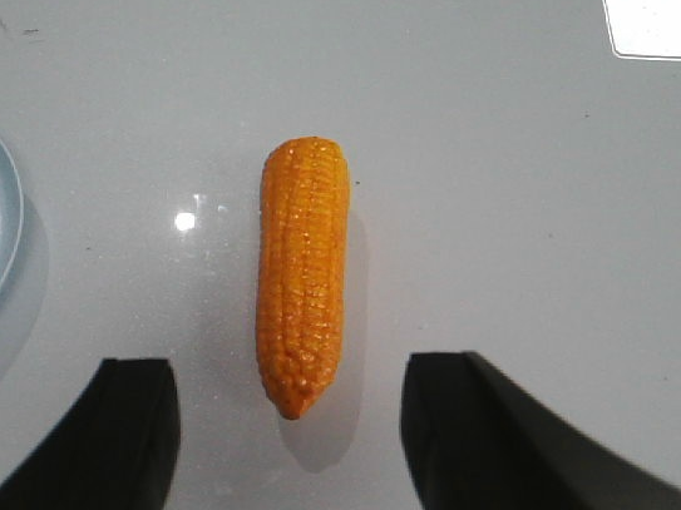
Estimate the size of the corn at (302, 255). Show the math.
Actual span ≈ 13.2 cm
Edges: (296, 418), (307, 138)
Span in pixels = √((307 − 296)² + (418 − 138)²) = 280 px
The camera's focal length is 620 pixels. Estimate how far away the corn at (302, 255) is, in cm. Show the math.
Depth = focal length × actual span / span in pixels = 620 × 13.2 / 280 = 29.2 cm
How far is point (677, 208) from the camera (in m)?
0.32
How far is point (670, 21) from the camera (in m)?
0.38
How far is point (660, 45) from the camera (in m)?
0.38
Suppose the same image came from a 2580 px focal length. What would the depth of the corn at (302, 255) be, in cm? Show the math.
Depth = focal length × actual span / span in pixels = 2580 × 13.2 / 280 = 121.6 cm
